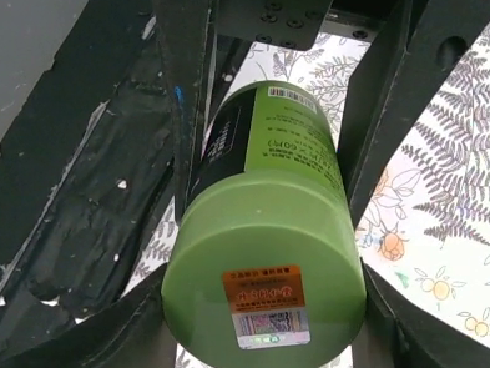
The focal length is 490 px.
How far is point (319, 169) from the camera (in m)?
0.134
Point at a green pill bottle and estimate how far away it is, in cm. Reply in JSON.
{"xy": [263, 286], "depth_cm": 11.3}
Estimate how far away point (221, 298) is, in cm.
11.5
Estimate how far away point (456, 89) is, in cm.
36.8
